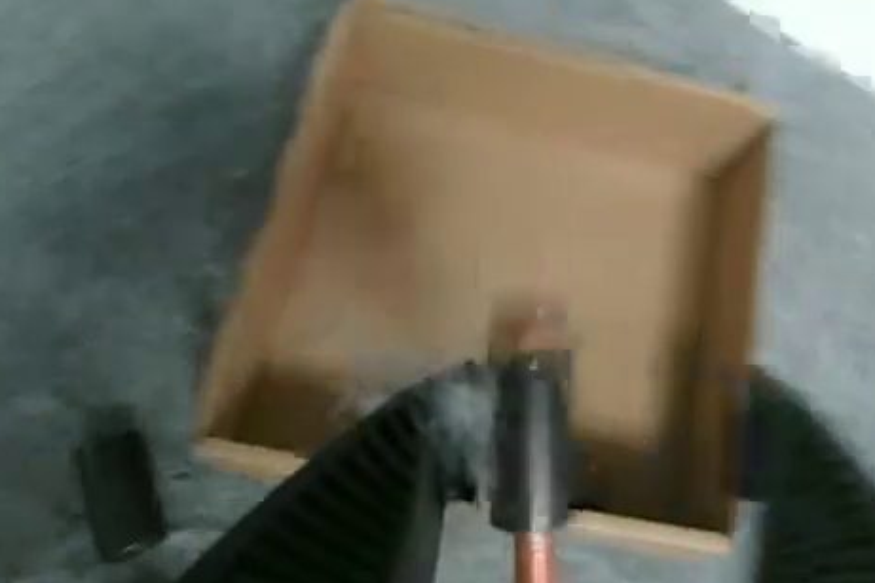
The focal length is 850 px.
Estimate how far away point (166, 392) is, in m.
0.276
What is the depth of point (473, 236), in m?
0.317
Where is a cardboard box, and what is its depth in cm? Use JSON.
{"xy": [467, 166], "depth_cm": 32.7}
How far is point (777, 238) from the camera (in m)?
0.345
